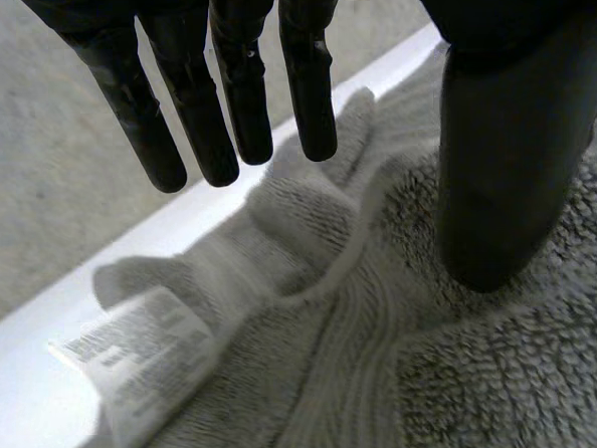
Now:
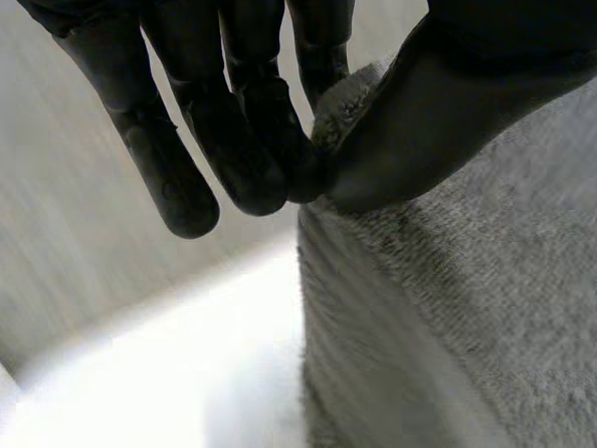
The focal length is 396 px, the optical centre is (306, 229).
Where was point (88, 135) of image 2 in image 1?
out of view
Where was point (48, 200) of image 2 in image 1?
out of view
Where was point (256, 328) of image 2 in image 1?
[77, 319]
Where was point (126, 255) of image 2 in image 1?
out of view
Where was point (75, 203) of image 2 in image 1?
out of view
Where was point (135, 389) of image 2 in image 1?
out of view
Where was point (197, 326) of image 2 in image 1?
[12, 341]
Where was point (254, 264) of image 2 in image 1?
[83, 263]
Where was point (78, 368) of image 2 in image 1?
out of view
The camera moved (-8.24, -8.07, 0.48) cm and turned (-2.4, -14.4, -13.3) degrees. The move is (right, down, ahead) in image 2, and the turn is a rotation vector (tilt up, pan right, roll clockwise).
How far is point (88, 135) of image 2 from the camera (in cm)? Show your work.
Same point in image 1: out of view, so can't triangulate
Depth ≈ 47.2 cm
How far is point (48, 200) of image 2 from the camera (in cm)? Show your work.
Same point in image 1: out of view, so can't triangulate
Depth ≈ 47.7 cm
